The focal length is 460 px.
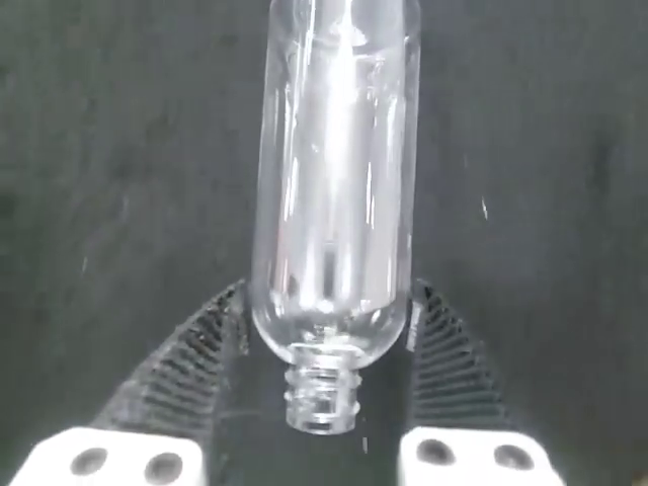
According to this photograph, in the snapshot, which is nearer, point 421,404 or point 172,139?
point 421,404

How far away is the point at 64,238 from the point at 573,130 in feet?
0.558

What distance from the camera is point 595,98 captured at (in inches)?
6.02

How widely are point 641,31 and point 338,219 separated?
0.126 metres

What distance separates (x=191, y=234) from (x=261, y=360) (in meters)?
0.048

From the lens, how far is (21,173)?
14.3 cm

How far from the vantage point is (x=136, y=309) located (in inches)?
5.99

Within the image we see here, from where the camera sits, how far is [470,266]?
158 mm

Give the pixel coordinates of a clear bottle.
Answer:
[334, 191]

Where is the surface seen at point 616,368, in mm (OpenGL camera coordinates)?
(108, -48, -168)

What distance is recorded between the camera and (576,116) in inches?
6.04

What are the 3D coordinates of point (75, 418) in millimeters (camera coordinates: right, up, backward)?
(-82, -61, -156)

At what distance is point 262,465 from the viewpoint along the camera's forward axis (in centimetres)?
16.3

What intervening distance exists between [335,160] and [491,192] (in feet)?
0.222

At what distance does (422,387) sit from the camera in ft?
0.302

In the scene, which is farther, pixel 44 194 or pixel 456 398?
pixel 44 194

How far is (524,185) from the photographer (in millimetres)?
155
